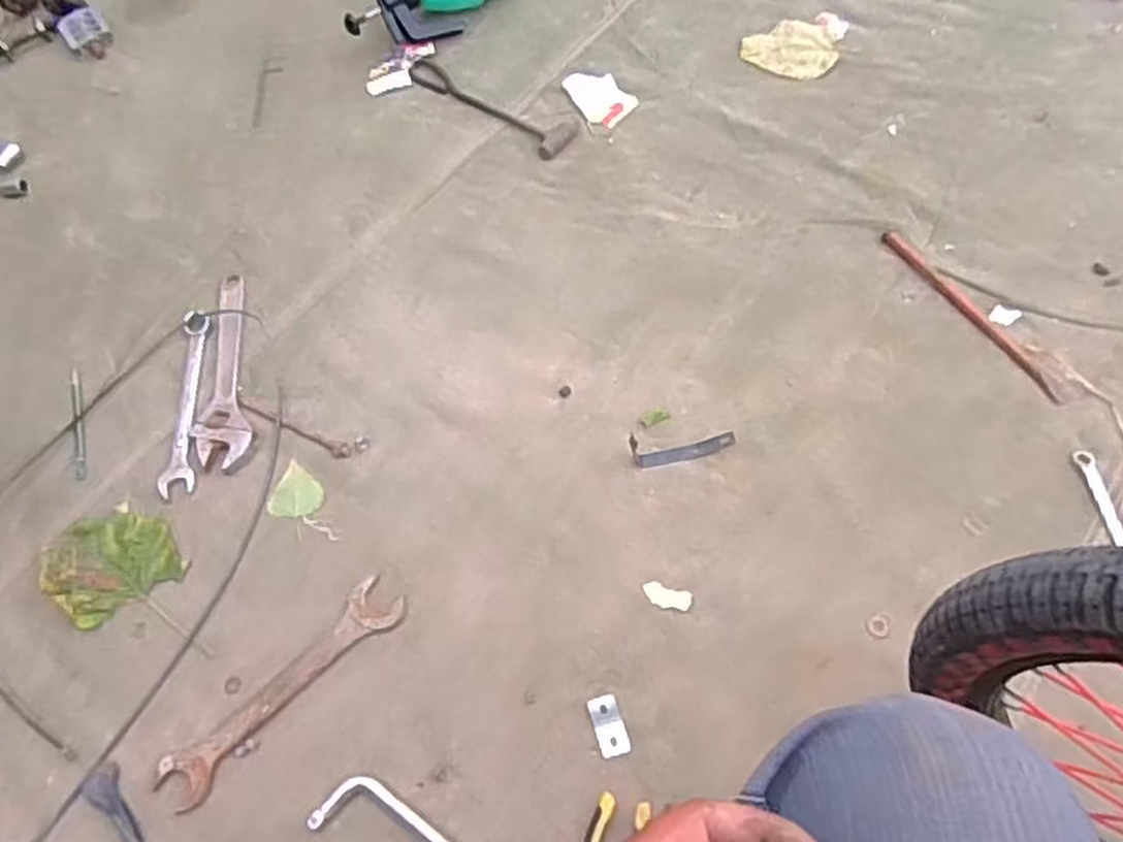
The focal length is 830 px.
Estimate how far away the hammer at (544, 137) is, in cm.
115.8
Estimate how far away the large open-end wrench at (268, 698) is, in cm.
79.6
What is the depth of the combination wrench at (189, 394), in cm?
97.9
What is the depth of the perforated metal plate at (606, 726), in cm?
76.3
